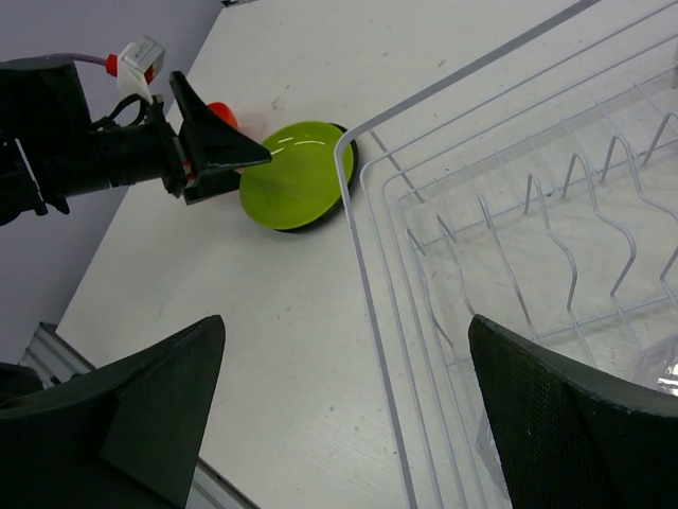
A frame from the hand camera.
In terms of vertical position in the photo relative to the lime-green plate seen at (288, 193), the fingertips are further down.
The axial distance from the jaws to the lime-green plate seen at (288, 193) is 31 cm.
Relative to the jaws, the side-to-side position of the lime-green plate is 7 cm left.
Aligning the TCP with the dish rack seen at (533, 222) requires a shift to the right.
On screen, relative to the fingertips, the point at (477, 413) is lower.
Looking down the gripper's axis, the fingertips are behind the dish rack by 18 cm.
